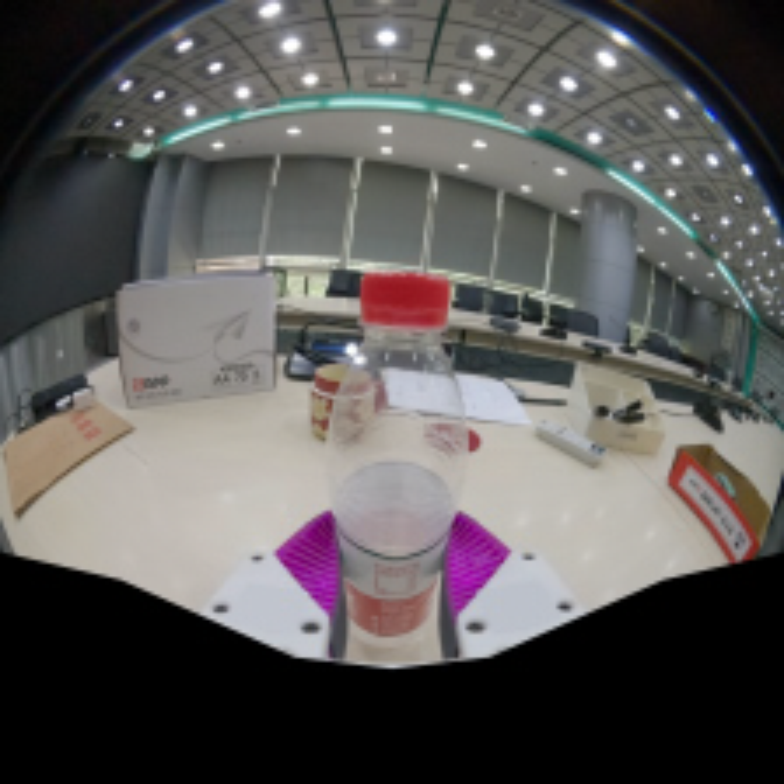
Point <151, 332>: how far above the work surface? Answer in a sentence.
Measured up from the work surface, point <151, 332> is at 0.137 meters.
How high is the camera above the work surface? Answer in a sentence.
The lens's height over the work surface is 0.230 meters.
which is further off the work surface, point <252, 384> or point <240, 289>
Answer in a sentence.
The one that's higher is point <240, 289>.
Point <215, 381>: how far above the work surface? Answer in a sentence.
Measured up from the work surface, point <215, 381> is at 0.034 meters.
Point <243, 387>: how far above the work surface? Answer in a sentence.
Measured up from the work surface, point <243, 387> is at 0.015 meters.
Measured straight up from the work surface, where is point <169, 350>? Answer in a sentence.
Point <169, 350> is 0.100 meters above the work surface.
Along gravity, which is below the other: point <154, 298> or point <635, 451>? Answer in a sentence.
Of point <154, 298> and point <635, 451>, point <635, 451> is lower.
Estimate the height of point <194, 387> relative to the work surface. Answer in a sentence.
Relative to the work surface, the height of point <194, 387> is 0.028 meters.
